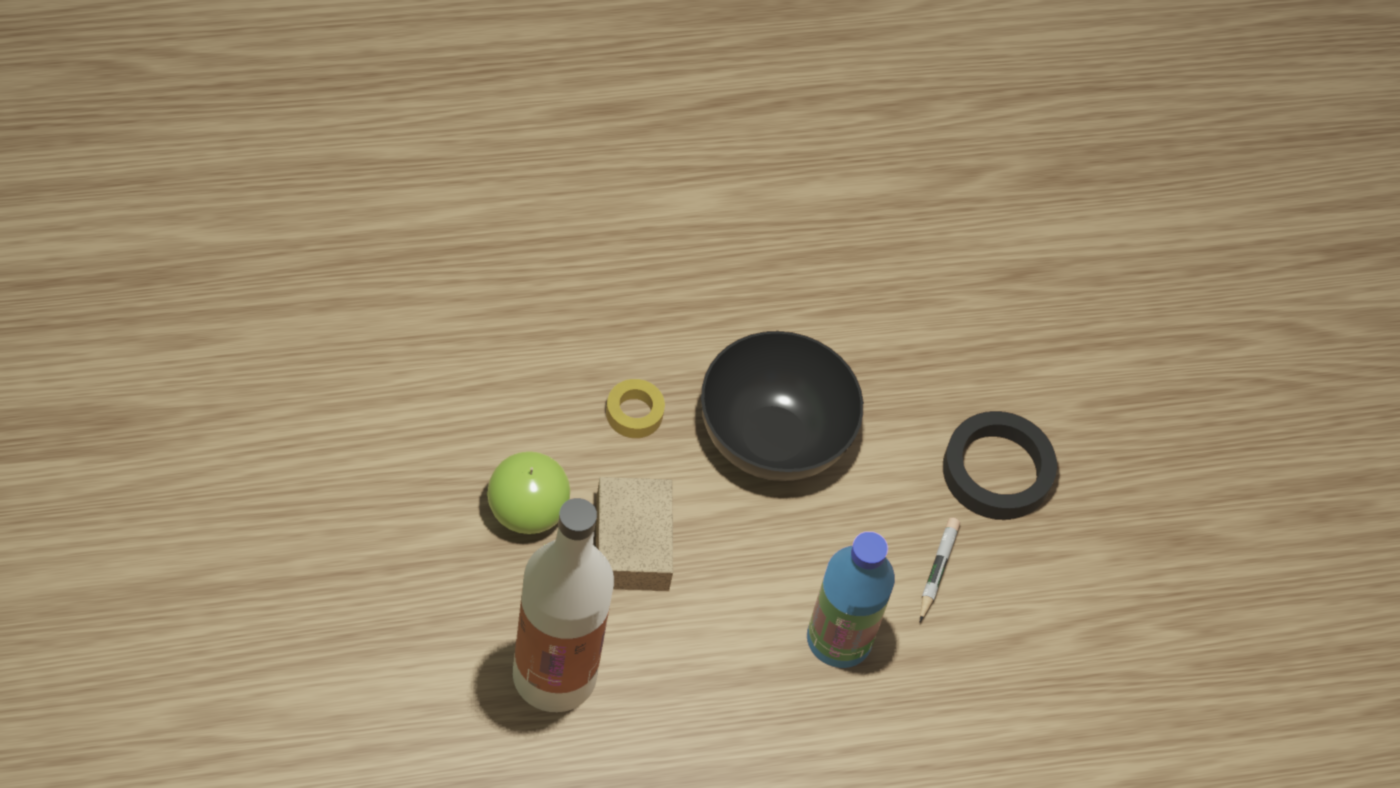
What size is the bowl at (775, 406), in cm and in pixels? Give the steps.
Actual size ≈ 15.3 cm
Edges: (701, 406), (863, 406)
Size in pixels = 863 - 701 = 162 px
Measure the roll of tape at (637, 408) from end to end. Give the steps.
Actual size ≈ 5.3 cm
Edges: (607, 403), (663, 413)
Size in pixels = sqrt((663 - 607)^2 + (413 - 403)^2) = 57 px
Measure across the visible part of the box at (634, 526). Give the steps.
Actual size ≈ 10.4 cm
Edges: (634, 478), (634, 589)
Size in pixels = 589 - 478 = 111 px
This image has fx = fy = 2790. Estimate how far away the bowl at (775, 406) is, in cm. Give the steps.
Depth = focal length * actual size / size in pixels = 2790 * 15.3 / 162 = 263.5 cm
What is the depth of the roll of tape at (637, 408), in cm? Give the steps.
Depth = focal length * actual size / size in pixels = 2790 * 5.3 / 57 = 259.4 cm
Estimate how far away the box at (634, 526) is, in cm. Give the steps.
Depth = focal length * actual size / size in pixels = 2790 * 10.4 / 111 = 261.4 cm
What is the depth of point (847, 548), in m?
2.439
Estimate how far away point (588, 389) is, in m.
2.659
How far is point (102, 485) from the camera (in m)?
2.551
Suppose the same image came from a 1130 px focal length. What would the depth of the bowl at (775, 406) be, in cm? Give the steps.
Depth = focal length * actual size / size in pixels = 1130 * 15.3 / 162 = 106.7 cm
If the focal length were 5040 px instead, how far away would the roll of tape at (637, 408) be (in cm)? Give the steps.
Depth = focal length * actual size / size in pixels = 5040 * 5.3 / 57 = 468.6 cm
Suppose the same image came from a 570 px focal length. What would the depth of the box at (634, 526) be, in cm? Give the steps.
Depth = focal length * actual size / size in pixels = 570 * 10.4 / 111 = 53.4 cm
